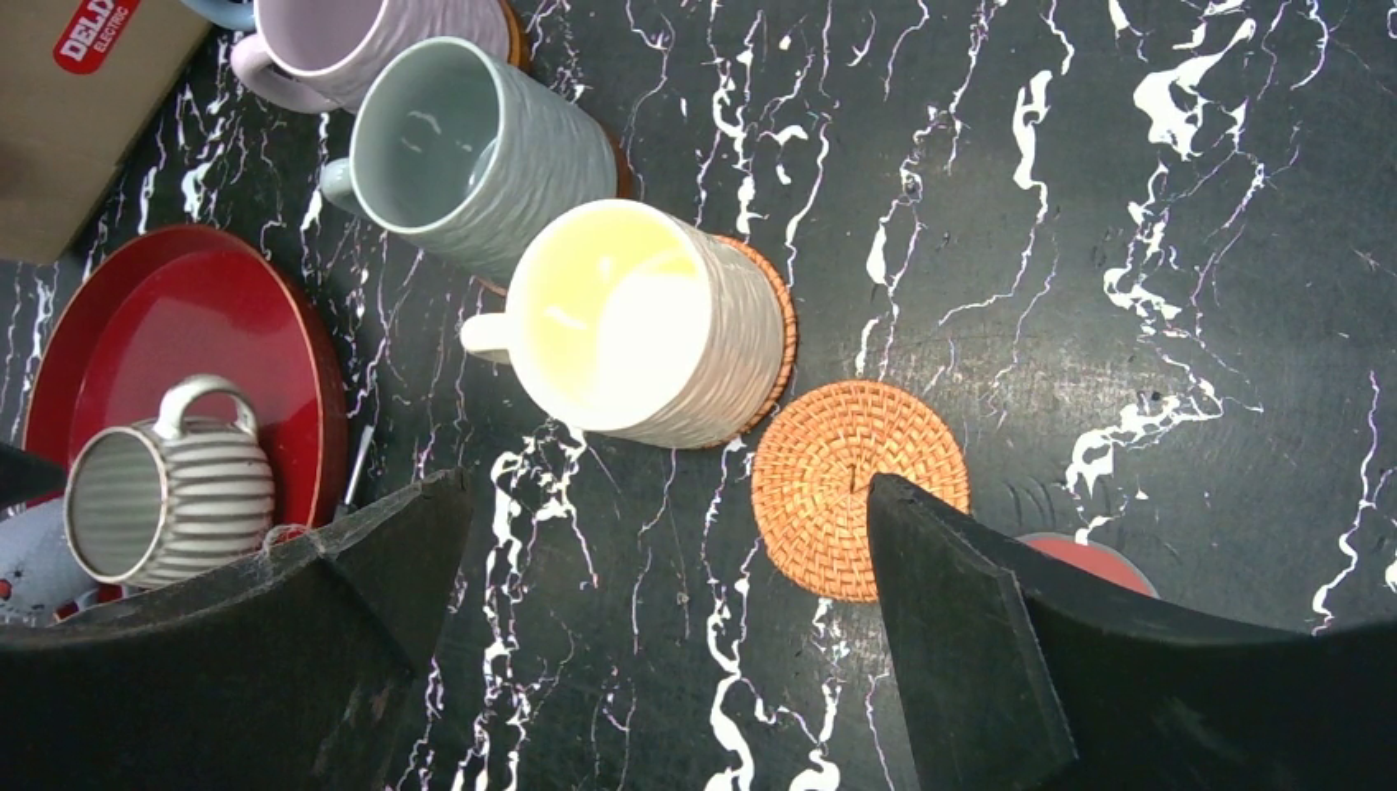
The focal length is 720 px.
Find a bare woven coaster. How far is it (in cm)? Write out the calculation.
Pixel: (855, 429)
Opposite edges: (771, 558), (929, 409)
Apparent size = √((929 - 771)² + (558 - 409)²) = 217 px
True size ≈ 9.9 cm
Distance from the camera = focal length × true size / apparent size = 720 × 9.9 / 217 = 32.8 cm
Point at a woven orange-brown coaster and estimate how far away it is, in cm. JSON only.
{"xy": [788, 330], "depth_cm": 33.7}
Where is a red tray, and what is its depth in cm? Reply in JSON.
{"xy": [186, 308], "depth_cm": 50.3}
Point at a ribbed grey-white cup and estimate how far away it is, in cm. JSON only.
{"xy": [167, 501], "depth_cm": 38.8}
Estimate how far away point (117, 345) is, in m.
0.53
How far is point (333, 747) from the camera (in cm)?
9.5
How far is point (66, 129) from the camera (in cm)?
48.8
